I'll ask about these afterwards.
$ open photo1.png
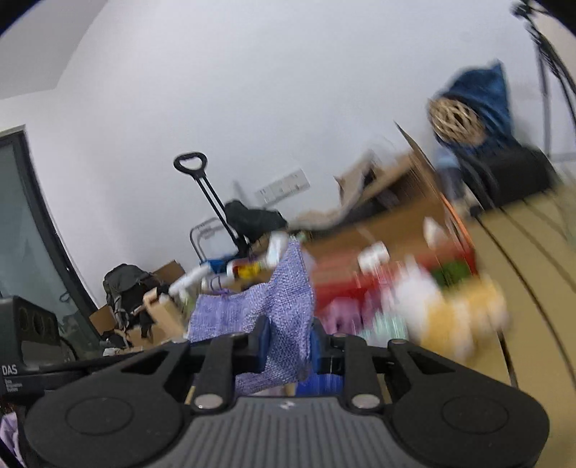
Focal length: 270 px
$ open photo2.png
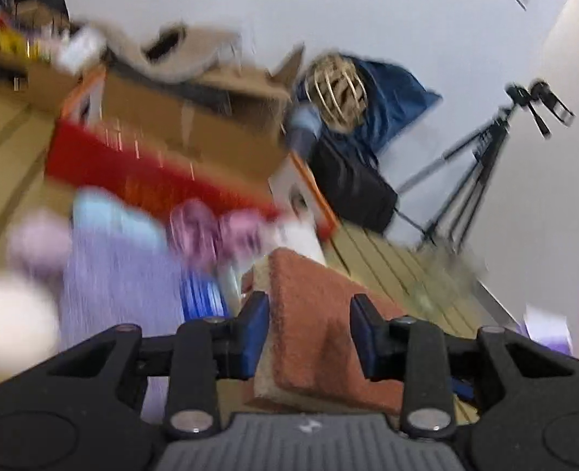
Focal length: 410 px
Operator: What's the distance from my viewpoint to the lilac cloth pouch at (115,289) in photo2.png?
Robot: Roughly 22.5 cm.
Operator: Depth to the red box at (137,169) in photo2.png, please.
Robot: Roughly 35.2 cm.
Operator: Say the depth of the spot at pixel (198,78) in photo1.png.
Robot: Roughly 102.7 cm.
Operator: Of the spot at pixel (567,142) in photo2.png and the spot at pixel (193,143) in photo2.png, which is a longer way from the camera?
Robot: The spot at pixel (567,142) in photo2.png.
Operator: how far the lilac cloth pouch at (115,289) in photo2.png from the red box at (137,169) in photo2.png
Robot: Roughly 16.1 cm.
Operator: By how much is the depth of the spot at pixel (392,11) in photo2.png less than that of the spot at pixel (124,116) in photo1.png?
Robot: 17.2 cm.
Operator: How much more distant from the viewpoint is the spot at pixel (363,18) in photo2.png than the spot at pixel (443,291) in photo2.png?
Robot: Roughly 53.5 cm.
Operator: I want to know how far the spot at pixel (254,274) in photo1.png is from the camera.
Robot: Roughly 62.2 cm.
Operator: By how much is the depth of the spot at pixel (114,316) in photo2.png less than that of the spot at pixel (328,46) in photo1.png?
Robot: 59.4 cm.
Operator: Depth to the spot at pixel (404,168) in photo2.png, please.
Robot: Roughly 140.3 cm.
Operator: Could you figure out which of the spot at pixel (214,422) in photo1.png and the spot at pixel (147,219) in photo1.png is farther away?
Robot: The spot at pixel (147,219) in photo1.png.
